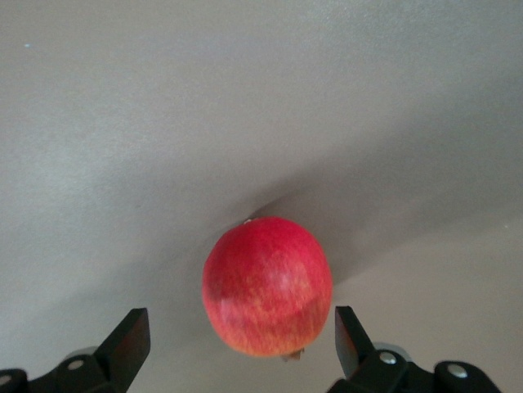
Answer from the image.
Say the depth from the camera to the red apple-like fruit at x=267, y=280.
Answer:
around 15.8 cm
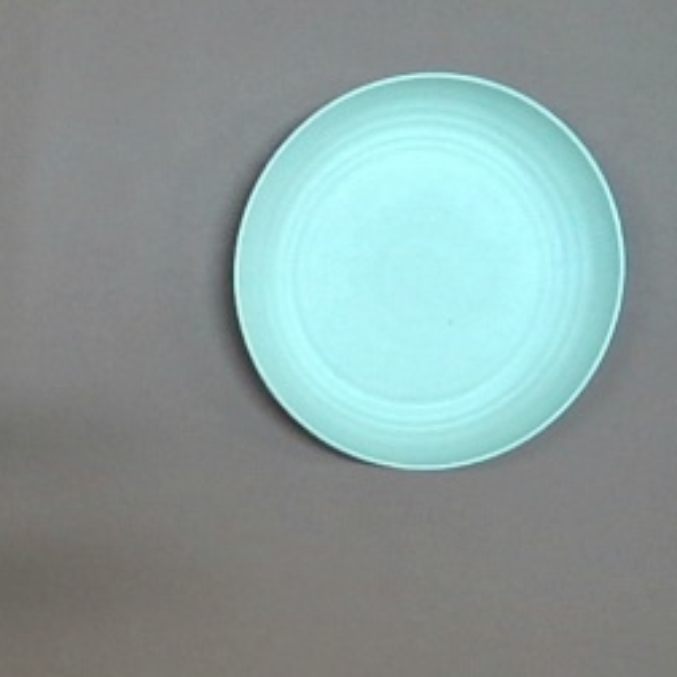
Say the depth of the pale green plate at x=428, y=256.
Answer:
around 60.3 cm
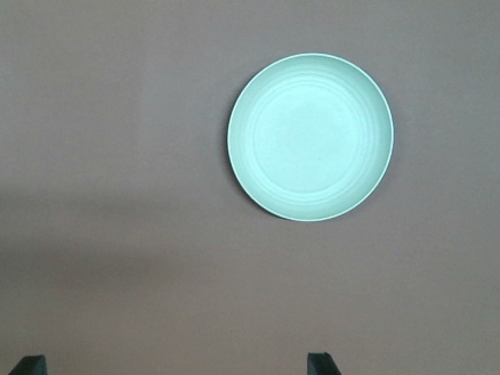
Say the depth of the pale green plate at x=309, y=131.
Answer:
around 60.3 cm
